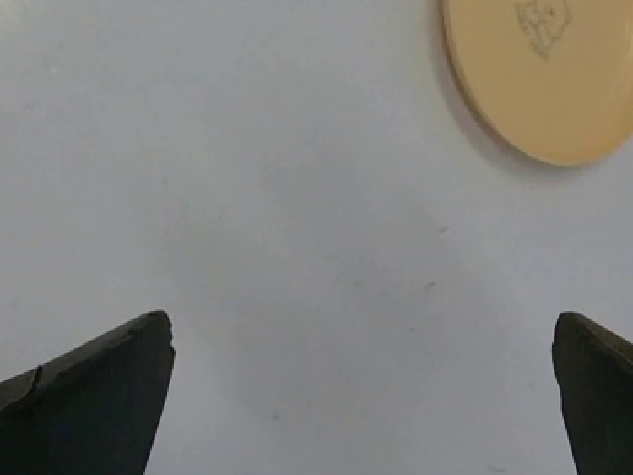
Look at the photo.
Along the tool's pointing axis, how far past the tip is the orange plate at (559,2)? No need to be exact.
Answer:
327 millimetres
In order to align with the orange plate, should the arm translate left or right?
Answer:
Right
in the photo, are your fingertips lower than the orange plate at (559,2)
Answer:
Yes
